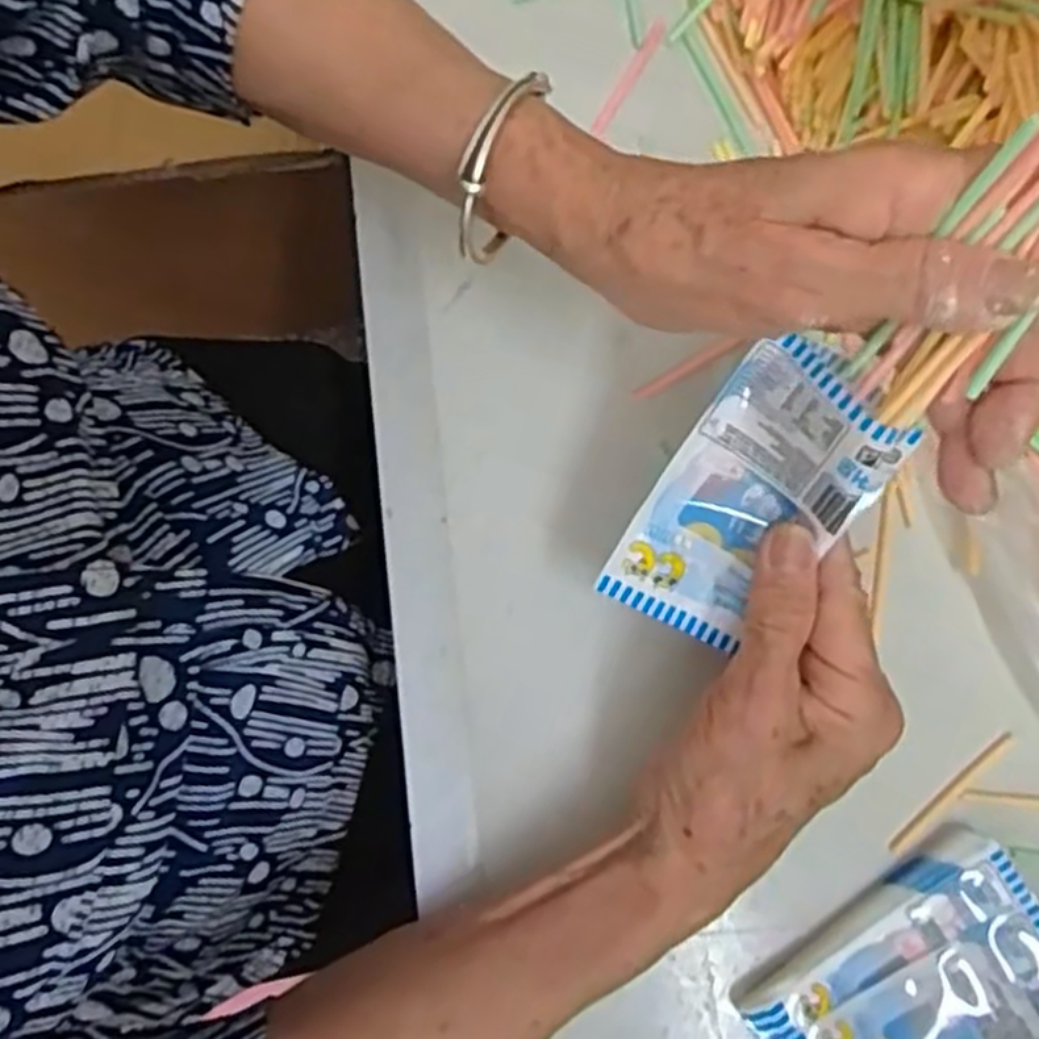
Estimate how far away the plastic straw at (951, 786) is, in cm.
37.5
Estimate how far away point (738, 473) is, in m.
0.298
